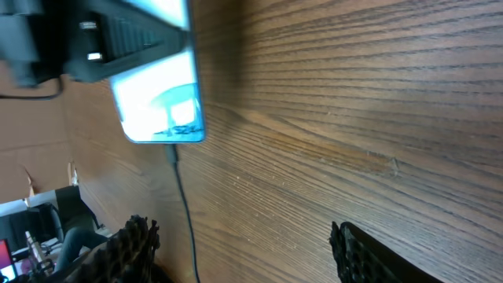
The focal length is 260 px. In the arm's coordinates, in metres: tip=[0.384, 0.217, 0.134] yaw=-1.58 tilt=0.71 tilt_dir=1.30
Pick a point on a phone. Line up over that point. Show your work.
Phone: pixel (160, 110)
Spot straight below the gripper: (365, 149)
Error right in the image ≈ -0.141 m
Error up in the image ≈ 0.027 m
Image right, in the arm's axes = (cos(yaw), sin(yaw)) = (cos(-1.58), sin(-1.58)) = (-0.009, -1.000)
Image up, in the arm's axes = (-sin(yaw), cos(yaw)) = (1.000, -0.009)
Move = error right × image right + error up × image up = -0.141 × (-0.009, -1.000) + 0.027 × (1.000, -0.009) = (0.028, 0.141) m
Goal = tip + move = (0.384, 0.217) + (0.028, 0.141) = (0.412, 0.358) m
Distance to move = √(0.028² + 0.141²) = 0.144 m
Already lined up (within 0.02 m)? 0.144 ≥ 0.02, so no
